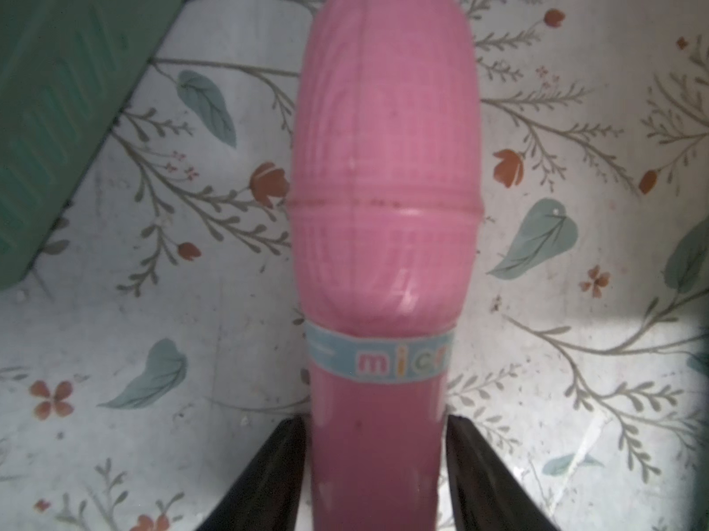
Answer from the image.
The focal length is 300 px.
Query: depth of pixel (x=26, y=432)
No need to be exact.
Result: 9 cm
Query: Guess how far pixel (x=193, y=334) is from the lens. No need to be exact.
Result: 10 cm
Query: Give me the depth of pixel (x=559, y=434). No need to be exact.
Result: 10 cm
